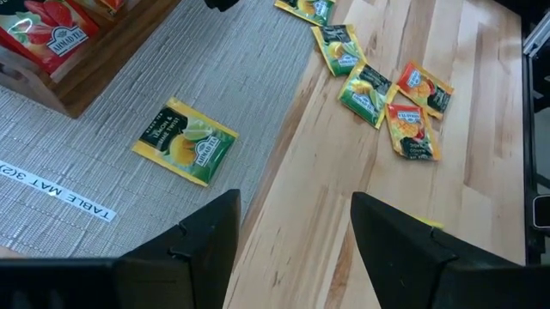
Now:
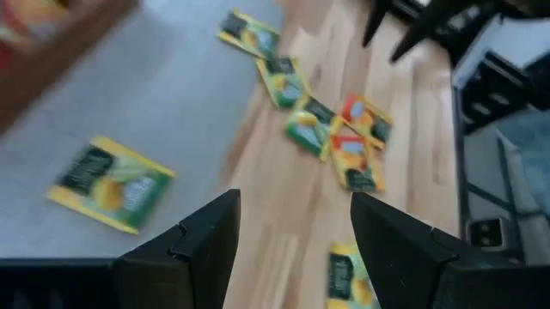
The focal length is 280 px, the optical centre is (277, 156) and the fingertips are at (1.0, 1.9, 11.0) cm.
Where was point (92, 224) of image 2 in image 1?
[171, 176]
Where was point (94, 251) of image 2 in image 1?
[172, 200]
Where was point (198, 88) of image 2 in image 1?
[257, 55]
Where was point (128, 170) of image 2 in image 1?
[197, 130]
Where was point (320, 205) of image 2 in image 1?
[374, 171]
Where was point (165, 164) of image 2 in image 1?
[229, 125]
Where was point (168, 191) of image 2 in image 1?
[233, 151]
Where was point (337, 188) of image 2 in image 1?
[392, 155]
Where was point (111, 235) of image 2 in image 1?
[186, 187]
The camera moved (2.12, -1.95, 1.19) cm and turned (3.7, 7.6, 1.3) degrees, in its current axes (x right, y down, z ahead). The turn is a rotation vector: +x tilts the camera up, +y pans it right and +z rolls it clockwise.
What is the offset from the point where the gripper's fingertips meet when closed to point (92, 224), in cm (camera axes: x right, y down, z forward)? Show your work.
In image 1: (171, 176)
Lens distortion: small, but the shift is too small to rely on once the turn is undone
Estimated depth ≈ 22.5 cm
Right of the camera ≈ -15.1 cm
Down from the camera ≈ 5.5 cm
From the fingertips = (right, down, depth) - fingertips = (-15.1, 5.5, 22.5) - (1.0, 1.9, 11.0) = (-16.1, 3.6, 11.5) cm
If I closed now, would that point be between the fingertips? no
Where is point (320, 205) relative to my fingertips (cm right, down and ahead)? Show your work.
In image 1: (374, 171)
Lens distortion: small
With the camera's turn undone = (374, 171) rotated by (-3.7, -7.6, -1.3) degrees = (335, 187)
Disparity in y = 187 - 205 = -18 px
Pixels from centre = 187 - 156 = 31 px
Depth = (focal length × move down - pixels from centre × move ahead) / disparity = (280 × (-1.95) - 31 × 1.19) / (-18) = (-546 - 36.89) / (-18) = -582.89 / (-18) = 32.4 cm
Right of the camera = (x - centre x) × depth / focal length = (320 - 277) × 32.4 / 280 = 5.0 cm
Down from the camera = (y - centre y) × depth / focal length = (205 - 156) × 32.4 / 280 = 5.7 cm
From the fingertips = (right, down, depth) - fingertips = (5.0, 5.7, 32.4) - (1.0, 1.9, 11.0) = (4.0, 3.8, 21.4) cm
If I closed now, would that point be between the fingertips? no
